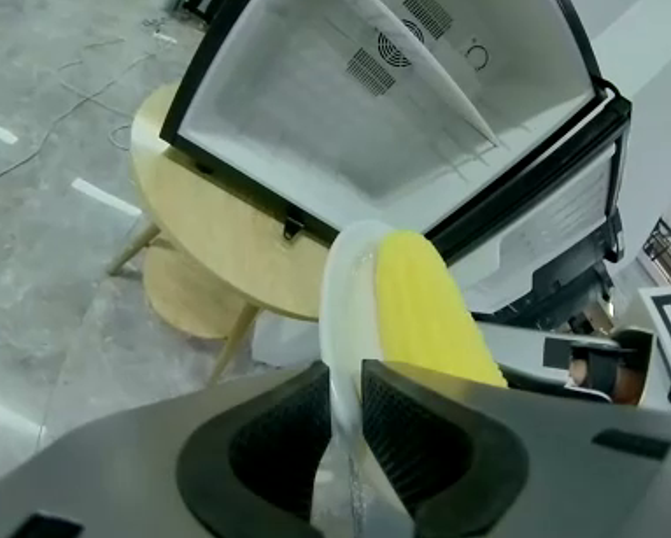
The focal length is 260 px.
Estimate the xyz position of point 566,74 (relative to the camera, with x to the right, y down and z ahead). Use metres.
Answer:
(0.327, -0.262, 0.236)

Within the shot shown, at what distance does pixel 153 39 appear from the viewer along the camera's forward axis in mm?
1431

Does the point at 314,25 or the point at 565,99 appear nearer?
the point at 565,99

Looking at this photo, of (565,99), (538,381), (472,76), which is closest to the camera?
(538,381)

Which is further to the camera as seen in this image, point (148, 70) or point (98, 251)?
point (148, 70)

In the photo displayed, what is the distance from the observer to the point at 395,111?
447 mm

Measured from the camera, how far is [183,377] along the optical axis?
792mm

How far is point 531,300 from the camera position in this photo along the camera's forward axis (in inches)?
42.24

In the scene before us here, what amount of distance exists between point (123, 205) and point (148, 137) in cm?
84.1

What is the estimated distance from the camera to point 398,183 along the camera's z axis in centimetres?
50.7

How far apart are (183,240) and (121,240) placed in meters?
0.844

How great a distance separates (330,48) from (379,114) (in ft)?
0.509

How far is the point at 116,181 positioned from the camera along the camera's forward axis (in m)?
0.896

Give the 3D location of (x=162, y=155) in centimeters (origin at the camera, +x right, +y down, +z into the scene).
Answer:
(-23.5, -14.7, 29.8)

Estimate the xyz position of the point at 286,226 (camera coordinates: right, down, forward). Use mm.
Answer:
(-70, -59, 368)

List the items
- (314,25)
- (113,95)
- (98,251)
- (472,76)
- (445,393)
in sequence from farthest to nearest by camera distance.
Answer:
(113,95)
(98,251)
(472,76)
(314,25)
(445,393)

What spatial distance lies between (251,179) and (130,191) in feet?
3.218

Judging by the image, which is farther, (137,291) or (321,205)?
(137,291)

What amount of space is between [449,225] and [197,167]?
391mm

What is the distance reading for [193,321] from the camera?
0.646 metres

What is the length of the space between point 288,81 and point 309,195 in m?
0.228

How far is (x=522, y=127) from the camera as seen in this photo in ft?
1.009

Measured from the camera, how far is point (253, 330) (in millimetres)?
1070
